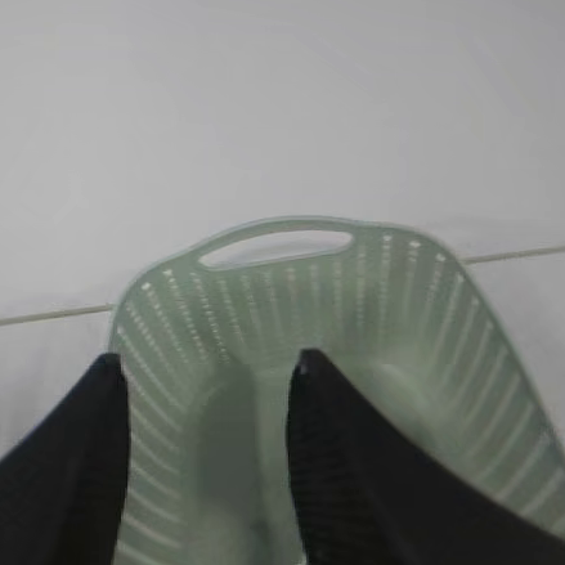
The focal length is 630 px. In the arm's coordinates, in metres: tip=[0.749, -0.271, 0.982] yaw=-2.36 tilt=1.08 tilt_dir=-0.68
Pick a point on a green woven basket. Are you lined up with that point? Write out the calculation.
Green woven basket: pixel (210, 339)
Going straight down, the gripper lands at: (292, 558)
Offset right in the image ≈ -0.029 m
Offset up in the image ≈ 0.095 m
Image right, in the arm's axes = (cos(yaw), sin(yaw)) = (cos(-2.36), sin(-2.36)) = (-0.710, -0.704)
Image up, in the arm's axes = (-sin(yaw), cos(yaw)) = (0.704, -0.710)
Move = offset right × image right + offset up × image up = -0.029 × (-0.710, -0.704) + 0.095 × (0.704, -0.710) = (0.087, -0.047) m
Goal = tip + move = (0.749, -0.271) + (0.087, -0.047) = (0.836, -0.318) m
Distance to move = √(0.087² + (-0.047)²) = 0.099 m
Lined up (within 0.02 m)? 0.099 ≥ 0.02, so no
